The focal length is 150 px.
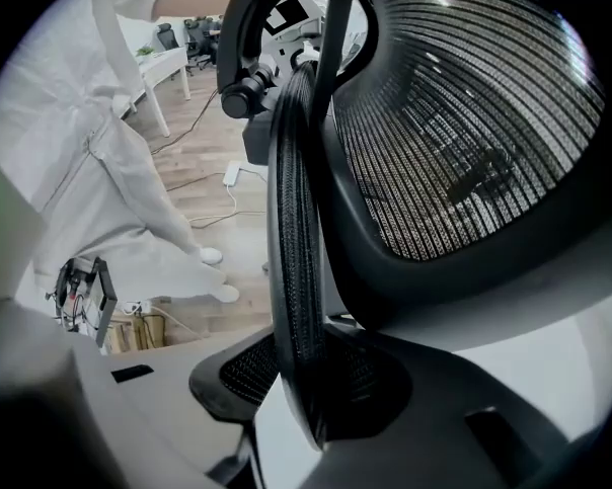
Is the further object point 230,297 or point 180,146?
point 180,146

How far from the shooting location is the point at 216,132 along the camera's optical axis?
1.162 m

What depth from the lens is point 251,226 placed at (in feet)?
3.322

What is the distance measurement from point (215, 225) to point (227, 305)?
0.533 meters

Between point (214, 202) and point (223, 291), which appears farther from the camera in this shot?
point (214, 202)

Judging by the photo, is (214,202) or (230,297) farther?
(214,202)

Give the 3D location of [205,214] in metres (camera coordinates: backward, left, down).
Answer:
(-0.941, 0.702, -0.215)

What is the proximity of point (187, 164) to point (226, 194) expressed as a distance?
496 mm

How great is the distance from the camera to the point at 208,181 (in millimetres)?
1006

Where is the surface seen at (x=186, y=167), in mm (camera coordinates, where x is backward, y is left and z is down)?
(-986, 971, -638)

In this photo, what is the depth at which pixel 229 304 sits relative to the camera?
834 millimetres

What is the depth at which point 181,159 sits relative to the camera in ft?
3.247

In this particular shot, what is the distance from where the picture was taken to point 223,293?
2.722ft

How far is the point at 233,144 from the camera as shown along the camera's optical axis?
117.1 cm

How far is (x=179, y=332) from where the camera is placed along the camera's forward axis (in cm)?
69.1

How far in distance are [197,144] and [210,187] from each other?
1.848 ft

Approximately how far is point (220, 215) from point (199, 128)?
3.572 feet

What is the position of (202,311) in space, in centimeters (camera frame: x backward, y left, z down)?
(-77.2, 62.7, 40.4)

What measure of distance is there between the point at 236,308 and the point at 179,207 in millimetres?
823

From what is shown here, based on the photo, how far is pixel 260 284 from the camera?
0.920 metres

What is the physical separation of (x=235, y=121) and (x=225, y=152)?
50.9cm
